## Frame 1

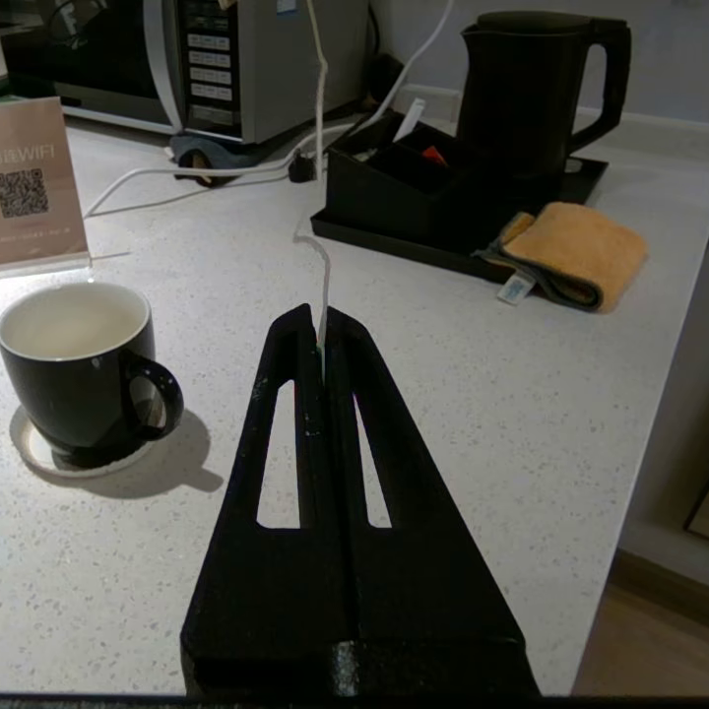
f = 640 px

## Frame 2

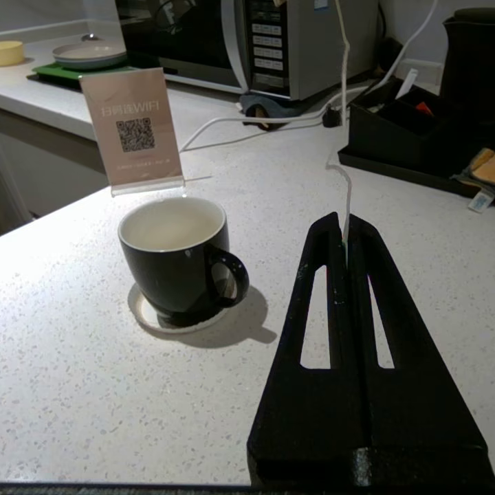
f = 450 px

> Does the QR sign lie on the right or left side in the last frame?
left
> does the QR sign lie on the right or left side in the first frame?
left
